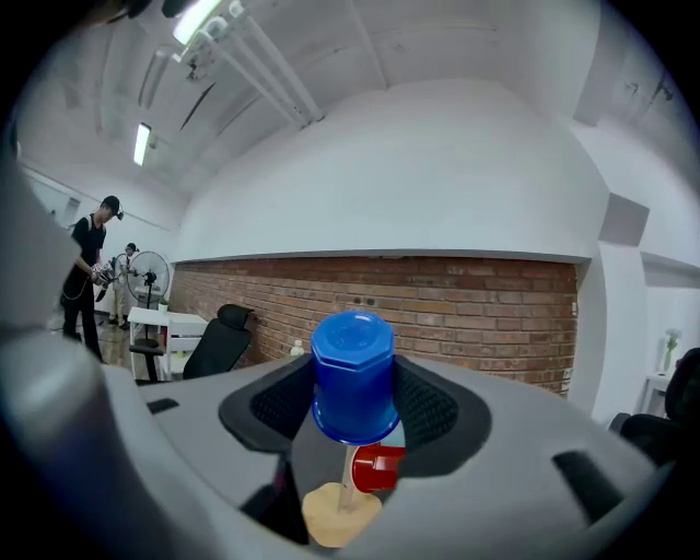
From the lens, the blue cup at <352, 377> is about 9cm away.
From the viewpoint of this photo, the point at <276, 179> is 122cm away.
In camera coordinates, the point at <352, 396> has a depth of 9cm.
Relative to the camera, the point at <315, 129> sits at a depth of 120cm.
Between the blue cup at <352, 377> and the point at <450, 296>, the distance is 73cm.
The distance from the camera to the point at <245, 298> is 124cm.
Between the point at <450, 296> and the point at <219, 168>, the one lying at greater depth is the point at <219, 168>.
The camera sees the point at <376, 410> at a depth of 10cm.
